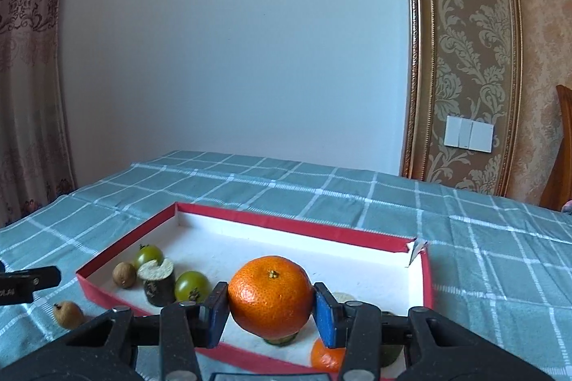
Prompt: Stretching a string straight from the camera to each, which of the small brown fruit at [69, 317] or the orange at [270, 293] needs less string?
Response: the orange

Prompt: If the small brown fruit at [69, 317] were perfectly sharp in this shot, would any blur on the orange at [270, 293] come from it being behind the focus or in front of the focus?
Response: in front of the focus

Prompt: If you numbered the orange at [270, 293] and the small brown fruit at [69, 317] from right to left, which would get number 1: the orange at [270, 293] or the small brown fruit at [69, 317]?
Response: the orange

Prompt: Right or left: which direction should I push the green checked cloth at [515, 273] to widen its gap from the photo's centre line?
Response: right

Prompt: Drag the small brown fruit at [69, 317] horizontally toward the nearest side edge of the frame. Which of its sides is at the back, right or left?
Response: right

